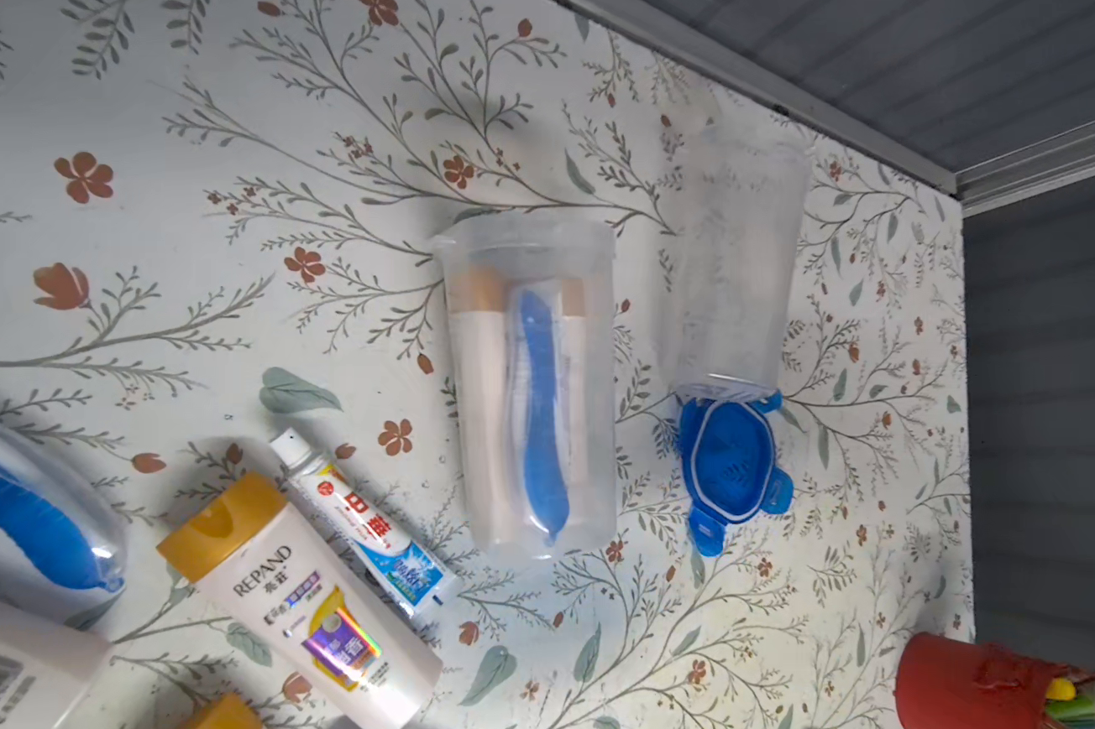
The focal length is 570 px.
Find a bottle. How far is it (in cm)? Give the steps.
Position in the image: (249, 550)
Edges: (205, 507), (409, 719)
Span in pixels = √((409 − 205)² + (719 − 507)²) = 294 px
Actual span ≈ 11.6 cm
Distance from the camera = focal length × actual span / span in pixels = 570 × 11.6 / 294 = 22.5 cm
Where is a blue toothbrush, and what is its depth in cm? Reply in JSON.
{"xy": [541, 459], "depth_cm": 25.8}
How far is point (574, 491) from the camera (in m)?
0.269
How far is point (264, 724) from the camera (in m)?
0.238
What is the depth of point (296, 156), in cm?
24.9
